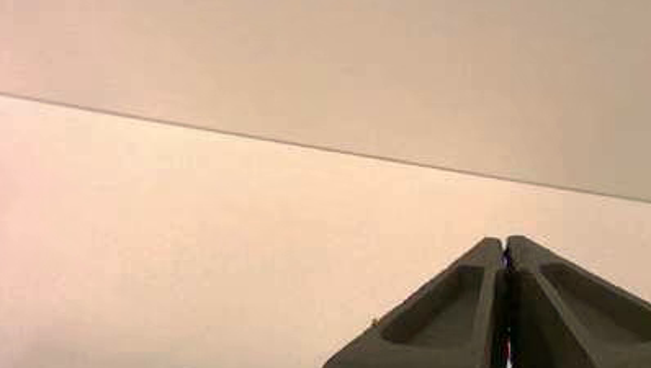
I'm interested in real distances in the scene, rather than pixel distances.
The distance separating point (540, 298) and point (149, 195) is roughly 26.1 in.
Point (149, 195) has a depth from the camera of 28.9 in.
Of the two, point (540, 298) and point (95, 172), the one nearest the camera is point (540, 298).
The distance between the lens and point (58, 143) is 32.3 in.
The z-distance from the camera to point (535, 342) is 4.3 in.
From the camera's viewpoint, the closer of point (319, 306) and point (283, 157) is point (319, 306).
